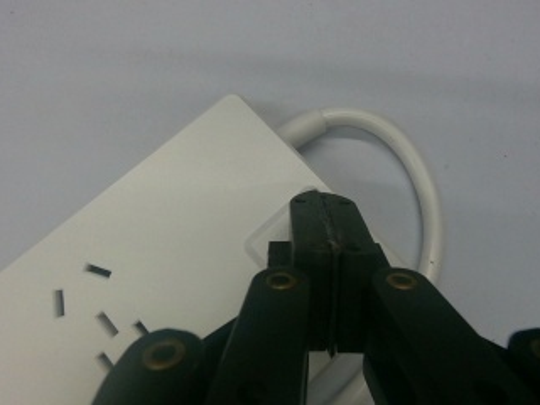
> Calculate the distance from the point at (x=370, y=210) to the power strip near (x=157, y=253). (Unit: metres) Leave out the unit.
0.08
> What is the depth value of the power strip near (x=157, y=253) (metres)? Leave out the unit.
0.11
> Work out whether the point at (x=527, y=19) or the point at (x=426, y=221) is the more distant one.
point at (x=527, y=19)
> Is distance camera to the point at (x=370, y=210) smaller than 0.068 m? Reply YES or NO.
NO
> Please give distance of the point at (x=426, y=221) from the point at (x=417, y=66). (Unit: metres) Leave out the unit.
0.07
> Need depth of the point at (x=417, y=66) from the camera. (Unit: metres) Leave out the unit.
0.16
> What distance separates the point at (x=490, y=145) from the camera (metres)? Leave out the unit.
0.15
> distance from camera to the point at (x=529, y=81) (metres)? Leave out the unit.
0.15
